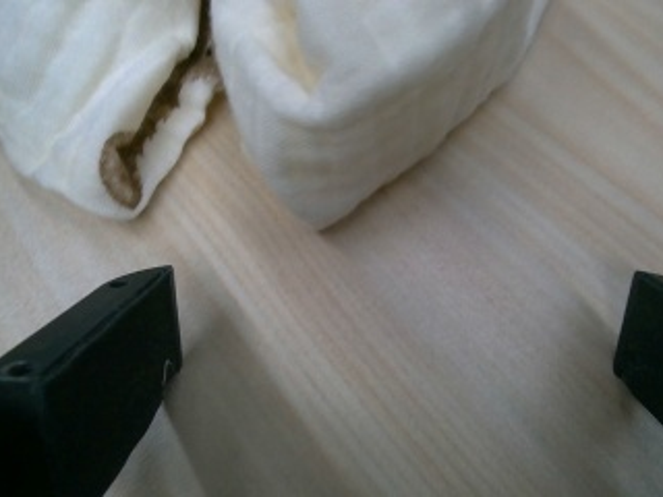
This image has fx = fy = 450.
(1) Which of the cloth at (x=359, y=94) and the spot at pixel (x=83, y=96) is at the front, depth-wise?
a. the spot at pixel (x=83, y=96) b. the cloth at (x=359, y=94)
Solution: b
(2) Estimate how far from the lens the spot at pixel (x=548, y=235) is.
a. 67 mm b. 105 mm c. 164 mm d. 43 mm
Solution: b
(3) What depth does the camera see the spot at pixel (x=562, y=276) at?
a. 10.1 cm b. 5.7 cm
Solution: a
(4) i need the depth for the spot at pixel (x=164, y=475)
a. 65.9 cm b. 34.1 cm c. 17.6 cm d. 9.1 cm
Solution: d
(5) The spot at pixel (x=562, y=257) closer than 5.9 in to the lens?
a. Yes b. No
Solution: a
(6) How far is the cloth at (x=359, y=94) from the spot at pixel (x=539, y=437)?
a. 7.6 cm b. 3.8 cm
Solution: a
